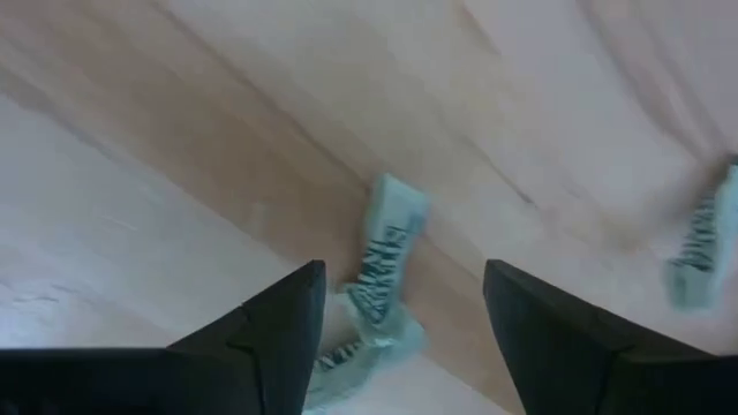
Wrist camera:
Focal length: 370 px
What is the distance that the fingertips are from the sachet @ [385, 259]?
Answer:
11 millimeters.
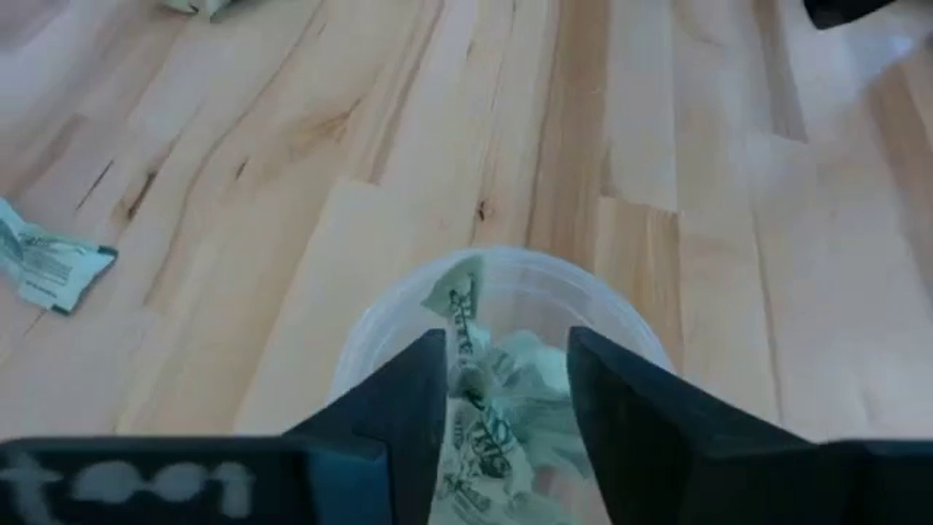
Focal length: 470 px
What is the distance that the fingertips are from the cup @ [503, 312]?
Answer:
67 millimeters.
